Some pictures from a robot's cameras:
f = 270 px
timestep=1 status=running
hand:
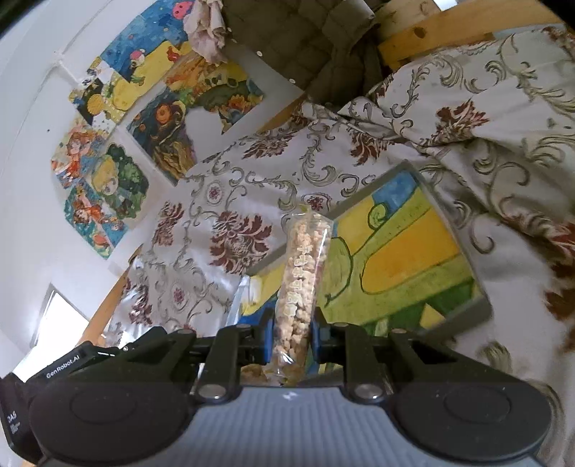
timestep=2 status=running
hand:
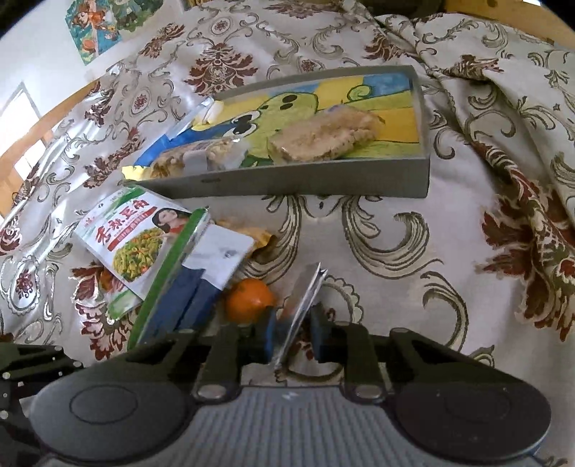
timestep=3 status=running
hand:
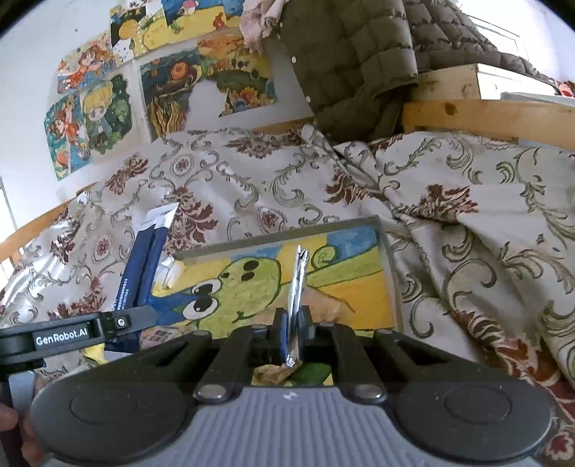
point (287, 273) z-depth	345 mm
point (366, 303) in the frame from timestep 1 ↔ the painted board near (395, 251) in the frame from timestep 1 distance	69 mm
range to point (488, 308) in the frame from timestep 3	183 mm
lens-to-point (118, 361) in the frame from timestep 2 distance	60 mm
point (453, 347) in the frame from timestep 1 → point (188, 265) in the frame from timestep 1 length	570 mm
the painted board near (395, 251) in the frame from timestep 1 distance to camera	289 mm
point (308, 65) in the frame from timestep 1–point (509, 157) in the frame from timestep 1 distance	629 mm
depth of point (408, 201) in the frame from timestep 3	385 mm
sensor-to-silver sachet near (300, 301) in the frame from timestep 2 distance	130 mm
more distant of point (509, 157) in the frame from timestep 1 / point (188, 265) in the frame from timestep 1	Point (188, 265) in the frame from timestep 1
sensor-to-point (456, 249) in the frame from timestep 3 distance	241 mm
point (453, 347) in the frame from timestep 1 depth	163 mm
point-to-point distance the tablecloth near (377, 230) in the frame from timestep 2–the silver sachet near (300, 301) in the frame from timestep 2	81 mm
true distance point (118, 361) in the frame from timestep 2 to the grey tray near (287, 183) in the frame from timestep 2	174 mm
